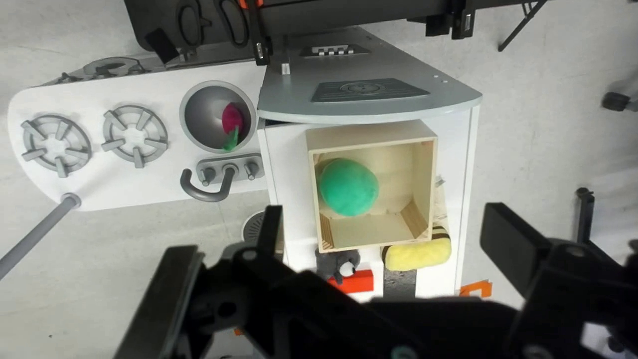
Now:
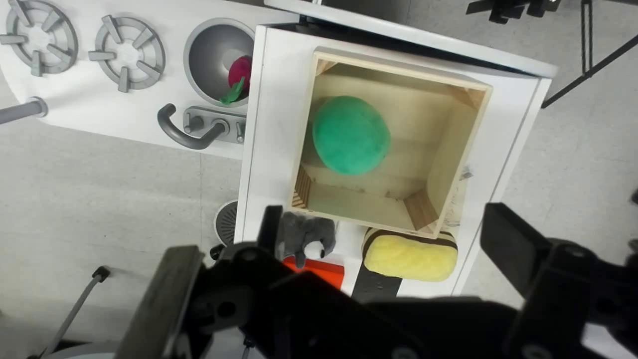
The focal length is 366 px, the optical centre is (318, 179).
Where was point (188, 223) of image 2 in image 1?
[219, 245]
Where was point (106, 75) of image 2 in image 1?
[121, 158]
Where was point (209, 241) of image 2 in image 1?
hidden
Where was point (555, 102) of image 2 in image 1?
[511, 42]
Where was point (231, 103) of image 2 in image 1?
[233, 148]
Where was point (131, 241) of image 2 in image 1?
hidden
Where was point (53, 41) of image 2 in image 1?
[68, 144]
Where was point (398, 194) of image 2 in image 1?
[394, 209]
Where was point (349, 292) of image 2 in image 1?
[380, 286]
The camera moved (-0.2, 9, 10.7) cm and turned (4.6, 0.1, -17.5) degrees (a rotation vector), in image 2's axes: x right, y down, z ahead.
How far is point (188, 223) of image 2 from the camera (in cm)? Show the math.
Match in image 1: (219, 245)
Lens distortion: small
Without the rotation = (219, 245) rotated by (-4.6, -0.1, 17.5) degrees = (197, 242)
Shift in y = 242 - 223 = 19 px
Pixels from centre = 242 - 179 = 63 px
Depth = (focal length * move down - pixels from centre * move ahead) / shift = (366 * 9 - 63 * 10.7) / 19 = (3294 - 674.1) / 19 = 2619.9 / 19 = 137.9 cm
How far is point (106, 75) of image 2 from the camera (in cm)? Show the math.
Match in image 1: (121, 158)
Lens distortion: small
Without the rotation = (121, 158) rotated by (-4.6, -0.1, 17.5) degrees = (133, 129)
Shift in y = 129 - 75 = 54 px
Pixels from centre = 129 - 179 = -50 px
Depth = (focal length * move down - pixels from centre * move ahead) / shift = (366 * 9 - (-50) * 10.7) / 54 = (3294 - (-535)) / 54 = 3829 / 54 = 70.9 cm
